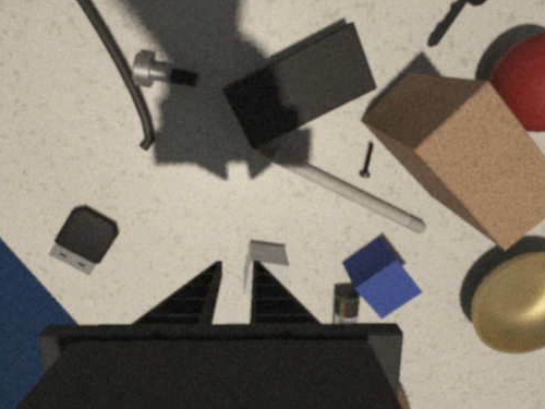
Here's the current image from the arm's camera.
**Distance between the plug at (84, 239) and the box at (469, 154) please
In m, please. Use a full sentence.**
The distance from the plug at (84, 239) to the box at (469, 154) is 0.24m.

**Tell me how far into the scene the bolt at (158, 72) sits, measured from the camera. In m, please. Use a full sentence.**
Along the camera's viewing axis, the bolt at (158, 72) is 0.21m out.

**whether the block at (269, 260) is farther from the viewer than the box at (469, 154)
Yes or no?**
Yes.

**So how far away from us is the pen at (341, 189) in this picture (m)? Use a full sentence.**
The pen at (341, 189) lies at roughly 0.26m from the camera.

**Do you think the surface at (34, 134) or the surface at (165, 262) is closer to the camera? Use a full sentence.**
Between the surface at (34, 134) and the surface at (165, 262), the lens is nearest to the surface at (34, 134).

